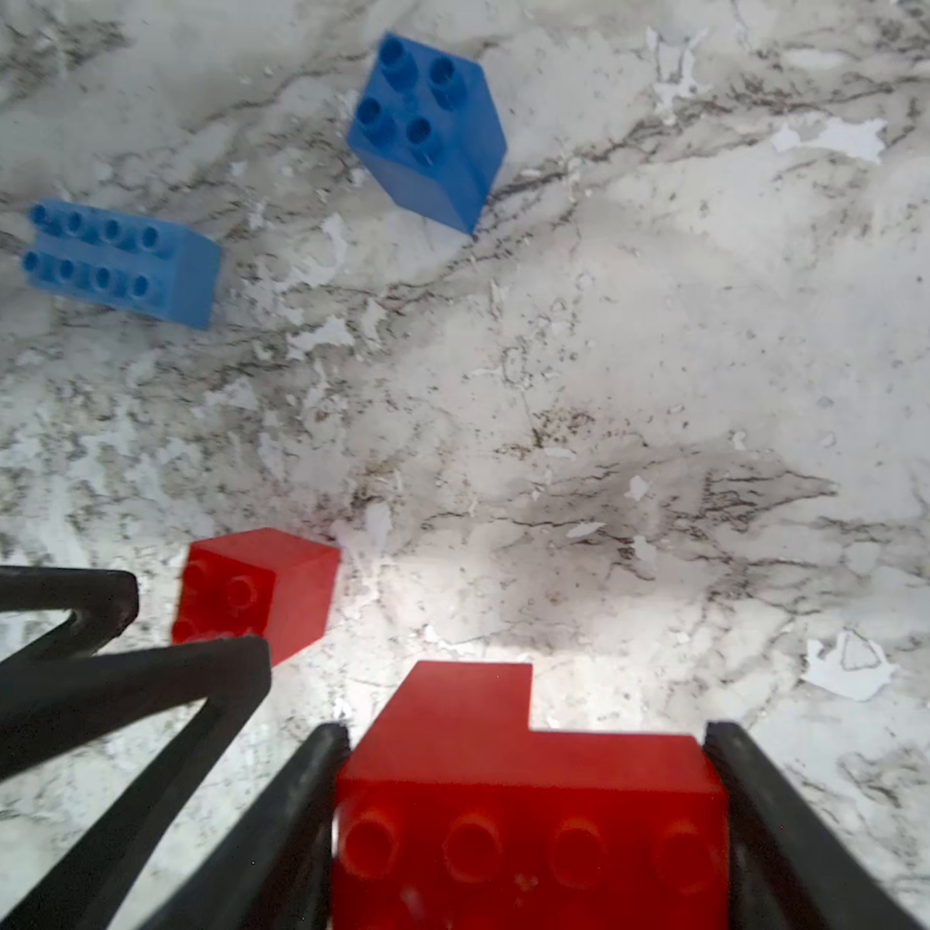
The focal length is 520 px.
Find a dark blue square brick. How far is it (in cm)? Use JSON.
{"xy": [425, 133], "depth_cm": 14.9}
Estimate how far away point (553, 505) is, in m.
0.178
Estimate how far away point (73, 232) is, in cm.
18.7
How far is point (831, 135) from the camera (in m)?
0.164
